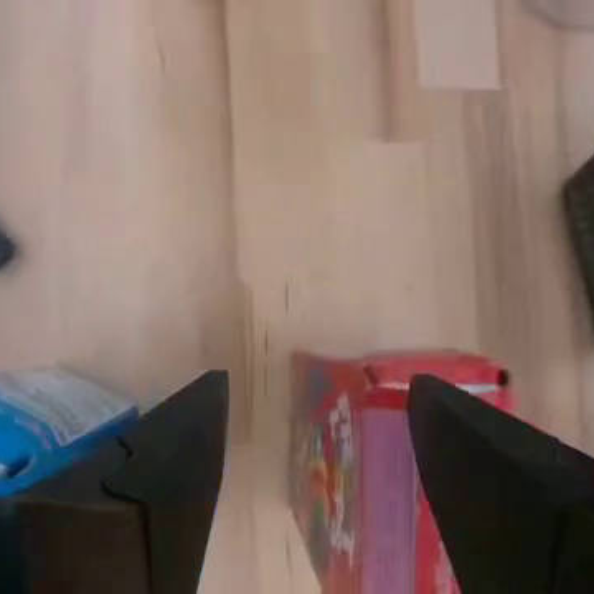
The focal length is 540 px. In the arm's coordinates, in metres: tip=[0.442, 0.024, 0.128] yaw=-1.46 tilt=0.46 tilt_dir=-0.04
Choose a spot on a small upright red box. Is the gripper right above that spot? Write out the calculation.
Small upright red box: at (391, 454)
Where the gripper would land: (281, 368)
Gap right in the picture ≈ 0.015 m
Gap up in the picture ≈ -0.015 m
Picture right, in the arm's axes = (cos(yaw), sin(yaw)) = (cos(-1.46), sin(-1.46)) = (0.111, -0.994)
Picture up, in the arm's axes = (-sin(yaw), cos(yaw)) = (0.994, 0.111)
Move = gap right * picture right + gap up * picture up = 0.015 * (0.111, -0.994) + (-0.015) * (0.994, 0.111) = (-0.013, -0.017) m
Target = tip + move = (0.442, 0.024) + (-0.013, -0.017) = (0.429, 0.007) m
Length of the move = sqrt((-0.013)^2 + (-0.017)^2) = 0.021 m
Lined up (within 0.02 m)? 0.021 >= 0.02, so no
